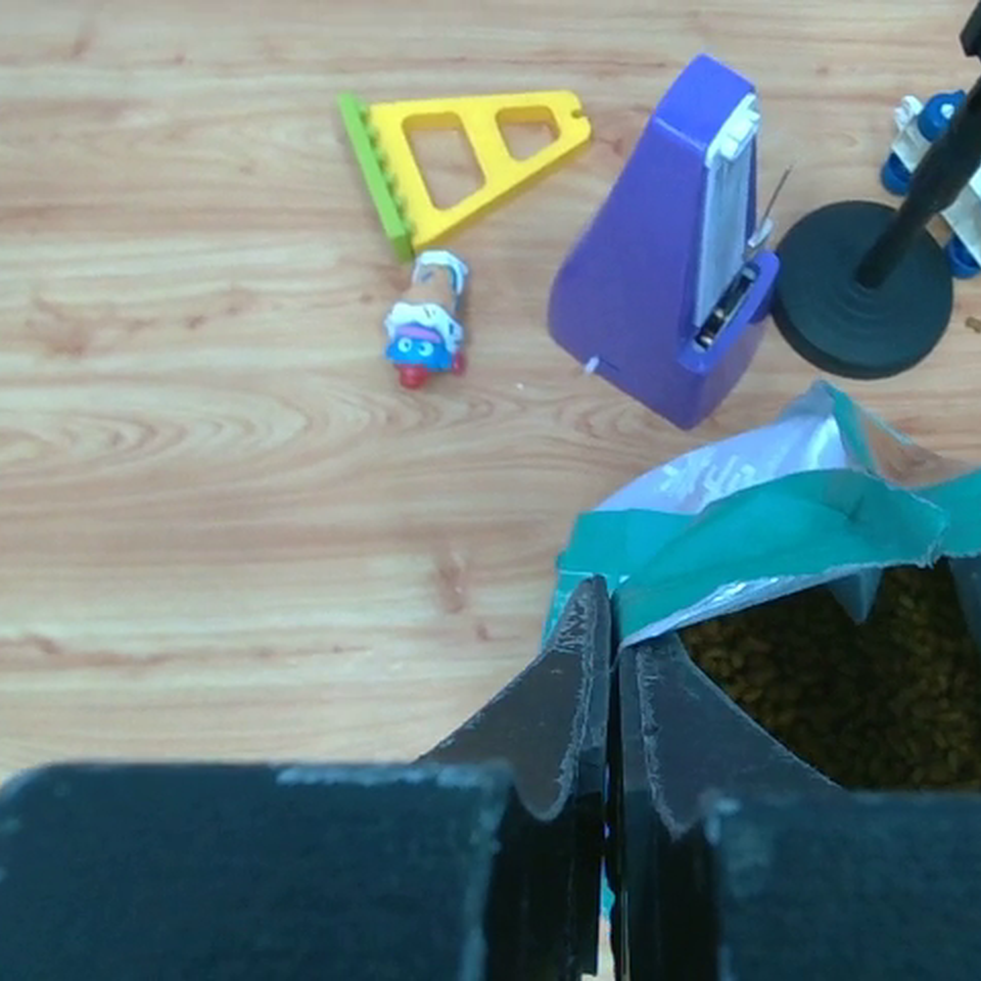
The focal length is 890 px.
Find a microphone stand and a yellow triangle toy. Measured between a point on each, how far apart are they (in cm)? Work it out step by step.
Microphone stand: pixel (863, 285), depth ≈ 50.7 cm
Yellow triangle toy: pixel (417, 223), depth ≈ 50.2 cm
Difference in the image plane ≈ 25.7 cm
Depth difference = 50.7 − 50.2 = 0.5 cm
Total distance = √(difference in the image plane² + depth difference²) = √(25.7² + 0.5²) = 25.7 cm
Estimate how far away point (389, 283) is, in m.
0.510
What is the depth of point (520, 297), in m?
0.514
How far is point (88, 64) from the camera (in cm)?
52.9
